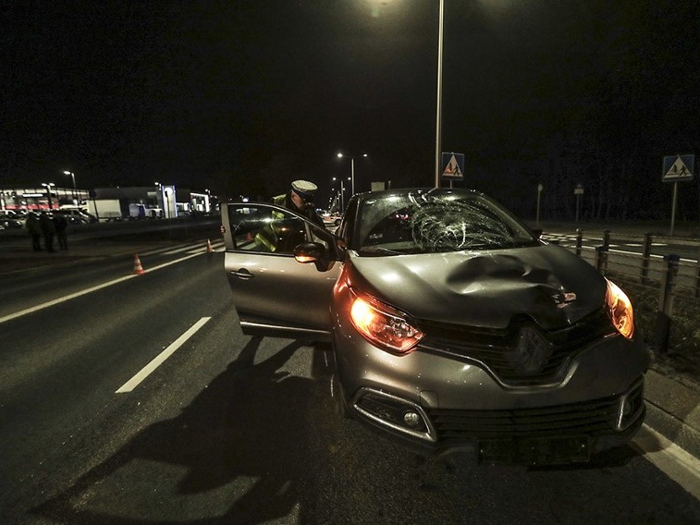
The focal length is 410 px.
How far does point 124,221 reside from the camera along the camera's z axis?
63.9 meters

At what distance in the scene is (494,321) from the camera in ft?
7.21

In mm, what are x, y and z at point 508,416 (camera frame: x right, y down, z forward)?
(814, 792, 2095)

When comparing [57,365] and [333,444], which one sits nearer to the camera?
[333,444]

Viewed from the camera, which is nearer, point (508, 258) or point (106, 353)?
point (508, 258)

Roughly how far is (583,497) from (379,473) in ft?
3.83

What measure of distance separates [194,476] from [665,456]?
119 inches

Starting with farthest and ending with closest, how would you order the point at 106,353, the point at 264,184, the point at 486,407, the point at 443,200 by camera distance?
1. the point at 264,184
2. the point at 106,353
3. the point at 443,200
4. the point at 486,407

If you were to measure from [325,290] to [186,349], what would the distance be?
7.39 ft

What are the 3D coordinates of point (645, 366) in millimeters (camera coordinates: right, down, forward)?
(1661, 584, 2279)

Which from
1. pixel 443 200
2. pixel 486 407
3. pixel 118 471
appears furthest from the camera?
pixel 443 200

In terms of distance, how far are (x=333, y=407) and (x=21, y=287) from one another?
32.6 ft

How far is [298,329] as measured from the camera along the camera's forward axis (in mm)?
4113

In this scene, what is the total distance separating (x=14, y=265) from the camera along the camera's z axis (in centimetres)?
1369

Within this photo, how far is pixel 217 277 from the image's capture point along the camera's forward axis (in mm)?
10388

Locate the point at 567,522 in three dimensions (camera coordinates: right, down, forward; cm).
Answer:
(114, 136, 213)

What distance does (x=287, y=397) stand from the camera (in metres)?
3.68

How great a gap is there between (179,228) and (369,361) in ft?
129

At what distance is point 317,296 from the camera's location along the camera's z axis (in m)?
3.95

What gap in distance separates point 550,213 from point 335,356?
7278cm

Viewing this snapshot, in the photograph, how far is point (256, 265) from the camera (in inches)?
166

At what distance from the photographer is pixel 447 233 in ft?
11.6

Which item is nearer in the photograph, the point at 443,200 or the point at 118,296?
the point at 443,200
